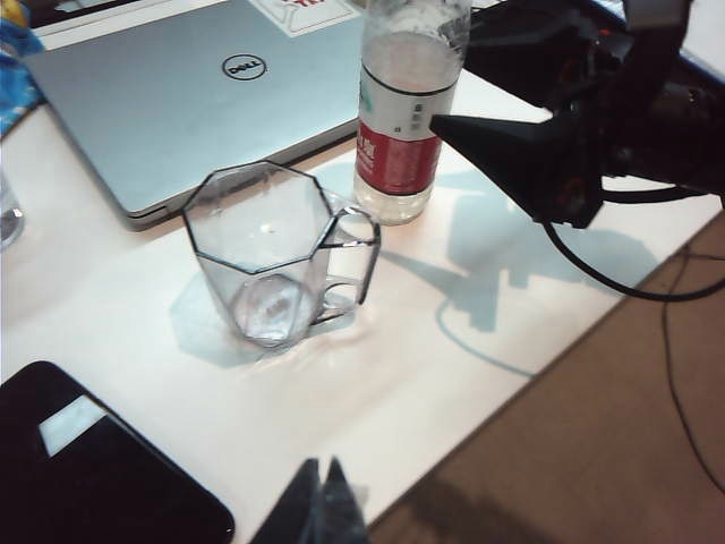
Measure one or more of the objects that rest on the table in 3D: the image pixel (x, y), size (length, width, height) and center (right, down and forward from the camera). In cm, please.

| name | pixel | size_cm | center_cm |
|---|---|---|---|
| clear plastic mug | [280, 255] | [11.4, 7.4, 10.1] | [-4.1, -0.6, 32.5] |

